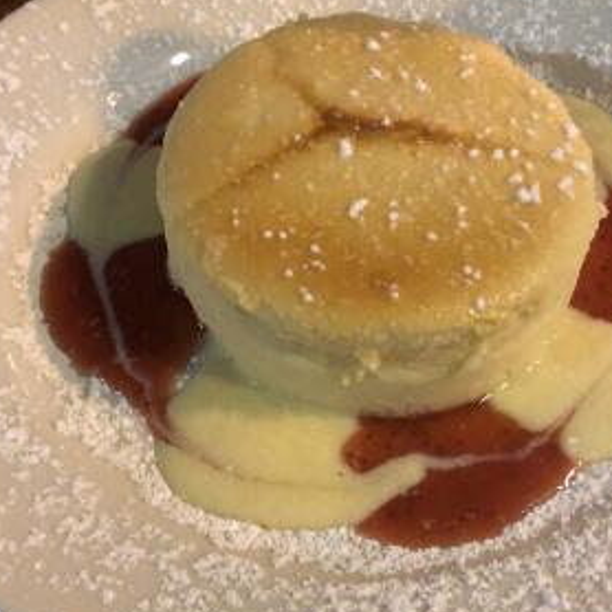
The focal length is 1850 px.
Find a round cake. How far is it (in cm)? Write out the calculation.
Location: (375, 208)
Edges: (159, 199), (599, 216)
Size in the image = √((599 − 159)² + (216 − 199)²) = 440 px
Actual size ≈ 9.8 cm
Depth = focal length × actual size ÷ size in the image = 1850 × 9.8 ÷ 440 = 41.2 cm
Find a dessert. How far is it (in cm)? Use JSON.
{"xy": [373, 285], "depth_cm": 39.9}
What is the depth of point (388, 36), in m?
0.437
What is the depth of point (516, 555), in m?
0.390
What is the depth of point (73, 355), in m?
0.428
